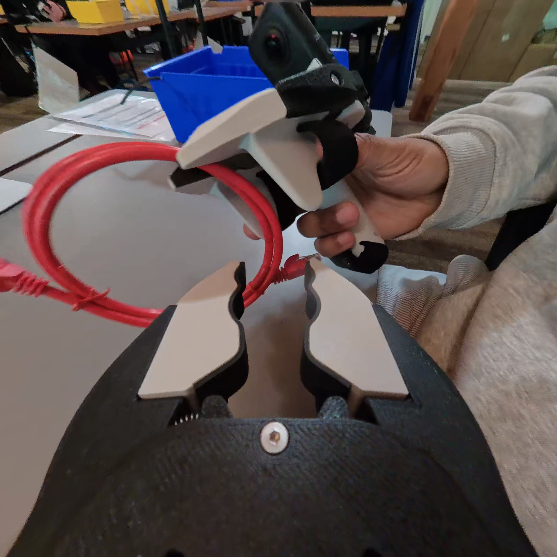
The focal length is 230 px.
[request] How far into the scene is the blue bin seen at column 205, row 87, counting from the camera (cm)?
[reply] ~34.0 centimeters
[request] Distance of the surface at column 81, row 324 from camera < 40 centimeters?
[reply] yes
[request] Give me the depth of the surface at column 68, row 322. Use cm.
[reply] ~20.8 centimeters
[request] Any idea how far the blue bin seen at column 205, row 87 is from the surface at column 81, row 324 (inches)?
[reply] ~13.8 inches
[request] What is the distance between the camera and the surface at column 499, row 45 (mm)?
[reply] ~2725 millimeters
